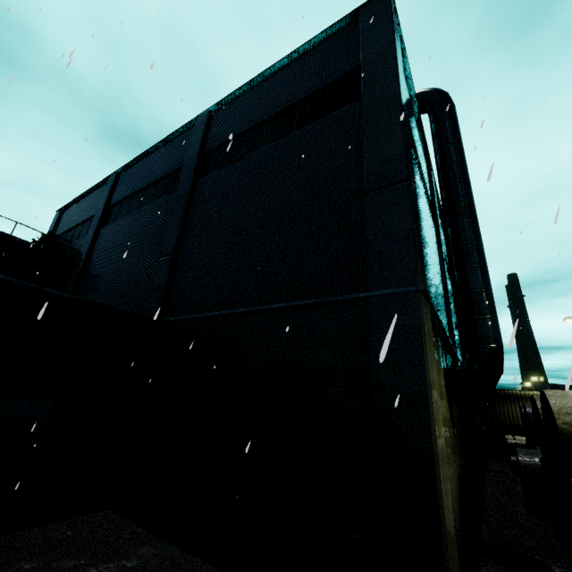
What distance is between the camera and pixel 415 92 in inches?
460

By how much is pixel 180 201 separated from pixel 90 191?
12.3 metres

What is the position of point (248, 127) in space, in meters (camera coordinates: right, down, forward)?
(-1.46, -6.11, 11.02)

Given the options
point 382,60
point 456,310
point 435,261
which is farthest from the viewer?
point 456,310

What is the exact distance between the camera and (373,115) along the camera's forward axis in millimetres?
7340

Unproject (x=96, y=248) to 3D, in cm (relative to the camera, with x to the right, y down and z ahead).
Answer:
(-1006, -197, 1523)

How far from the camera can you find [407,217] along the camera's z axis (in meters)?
5.82

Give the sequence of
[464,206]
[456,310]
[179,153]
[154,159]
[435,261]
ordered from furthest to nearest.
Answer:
[456,310]
[154,159]
[179,153]
[435,261]
[464,206]

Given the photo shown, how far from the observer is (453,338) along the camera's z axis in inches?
457

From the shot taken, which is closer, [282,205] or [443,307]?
[282,205]

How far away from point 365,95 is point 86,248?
610 inches

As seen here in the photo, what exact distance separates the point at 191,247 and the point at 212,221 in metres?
1.19

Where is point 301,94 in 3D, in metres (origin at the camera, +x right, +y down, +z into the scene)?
(0.54, -6.59, 9.83)

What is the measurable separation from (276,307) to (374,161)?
165 inches

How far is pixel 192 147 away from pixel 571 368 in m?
13.9

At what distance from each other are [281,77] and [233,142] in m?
3.00

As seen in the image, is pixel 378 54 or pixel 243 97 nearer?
pixel 378 54

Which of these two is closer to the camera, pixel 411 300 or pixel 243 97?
pixel 411 300

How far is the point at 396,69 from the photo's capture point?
24.5ft

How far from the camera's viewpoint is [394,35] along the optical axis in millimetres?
8023

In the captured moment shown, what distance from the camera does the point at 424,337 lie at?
4.89 meters

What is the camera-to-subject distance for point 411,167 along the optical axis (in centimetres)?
675

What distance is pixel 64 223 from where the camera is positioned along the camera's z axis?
2036 centimetres
